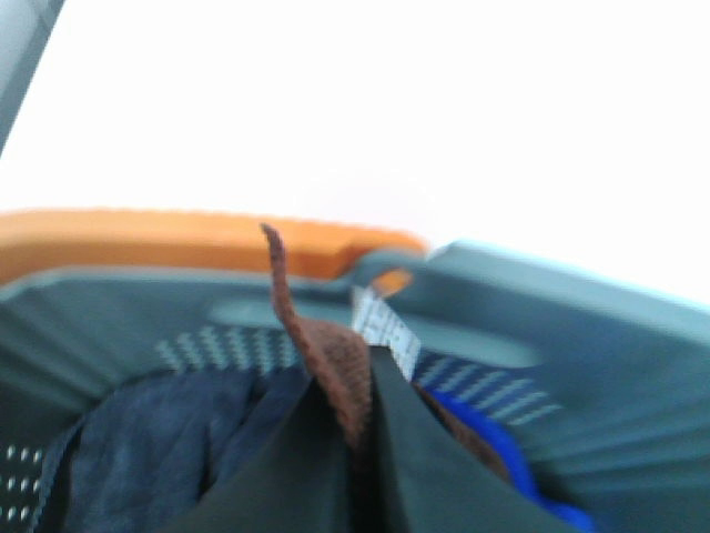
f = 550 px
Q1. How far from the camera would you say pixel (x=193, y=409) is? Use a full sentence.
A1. Pixel (x=193, y=409) lies at roughly 23.7 cm from the camera.

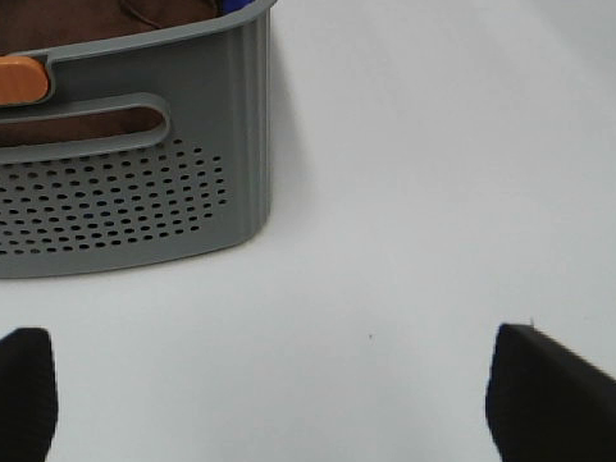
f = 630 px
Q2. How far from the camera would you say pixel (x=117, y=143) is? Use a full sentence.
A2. Pixel (x=117, y=143) lies at roughly 33.3 cm from the camera.

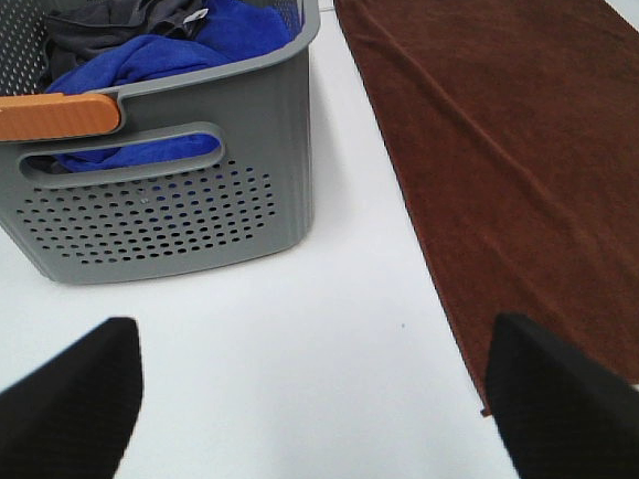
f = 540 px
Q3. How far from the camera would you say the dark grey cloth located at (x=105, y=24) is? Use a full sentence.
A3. The dark grey cloth located at (x=105, y=24) lies at roughly 53.6 cm from the camera.

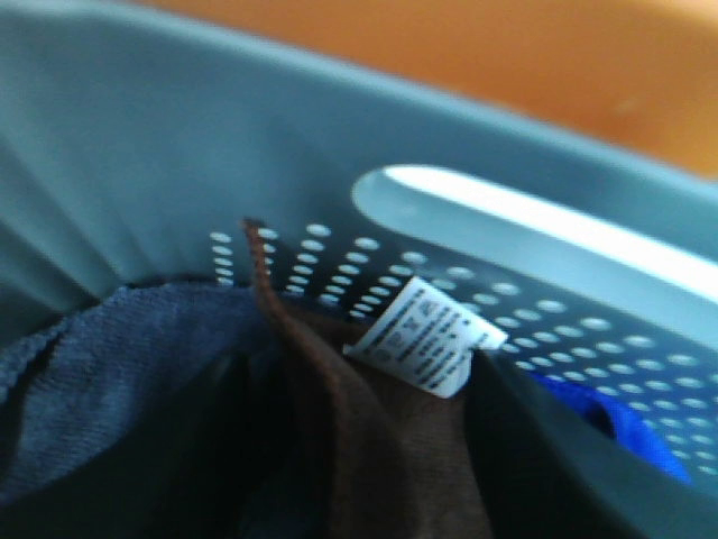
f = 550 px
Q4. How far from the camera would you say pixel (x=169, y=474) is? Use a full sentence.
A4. Pixel (x=169, y=474) lies at roughly 7.7 cm from the camera.

